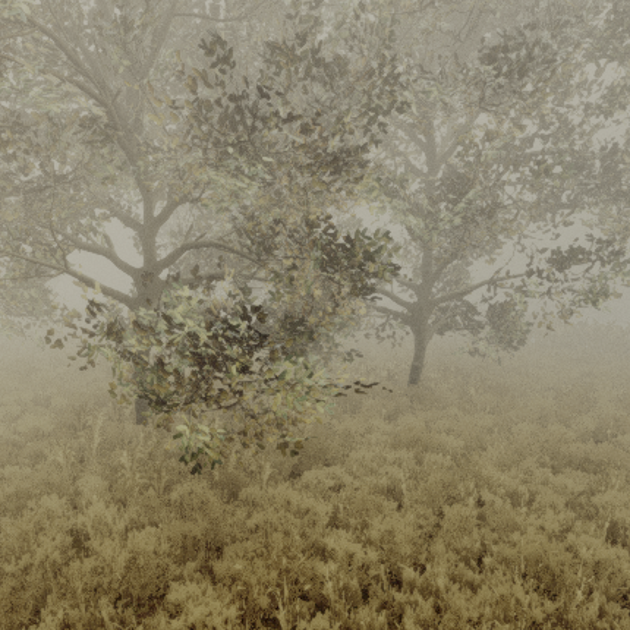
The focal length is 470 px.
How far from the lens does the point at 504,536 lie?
228 inches

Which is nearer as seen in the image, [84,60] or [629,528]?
[629,528]

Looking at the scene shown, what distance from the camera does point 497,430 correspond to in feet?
34.4

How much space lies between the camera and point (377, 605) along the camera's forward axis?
4205mm

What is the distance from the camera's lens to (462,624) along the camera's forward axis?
3.93 metres

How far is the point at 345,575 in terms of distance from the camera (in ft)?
14.9

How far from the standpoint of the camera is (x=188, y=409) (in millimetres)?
6320

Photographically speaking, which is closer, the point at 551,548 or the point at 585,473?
the point at 551,548

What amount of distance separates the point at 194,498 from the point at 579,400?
36.8ft

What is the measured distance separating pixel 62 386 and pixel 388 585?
10431 mm

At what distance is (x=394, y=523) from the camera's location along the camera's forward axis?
17.3 feet

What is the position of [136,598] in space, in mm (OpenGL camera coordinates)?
(-1769, -2826, -4205)

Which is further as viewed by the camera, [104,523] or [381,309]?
[381,309]

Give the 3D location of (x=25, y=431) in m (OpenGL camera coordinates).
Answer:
(-5.35, -2.16, -7.99)

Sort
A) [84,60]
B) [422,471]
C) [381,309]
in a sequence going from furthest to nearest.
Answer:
[381,309] > [84,60] > [422,471]

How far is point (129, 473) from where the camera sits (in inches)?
229

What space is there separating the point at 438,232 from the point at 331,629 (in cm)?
841

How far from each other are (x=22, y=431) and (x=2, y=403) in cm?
292

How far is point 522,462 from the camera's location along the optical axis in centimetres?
829

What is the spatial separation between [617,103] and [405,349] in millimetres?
13159

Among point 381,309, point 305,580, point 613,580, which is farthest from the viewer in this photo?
point 381,309

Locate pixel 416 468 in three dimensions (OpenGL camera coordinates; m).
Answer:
(1.68, -2.61, -7.79)

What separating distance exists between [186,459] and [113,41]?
240 inches
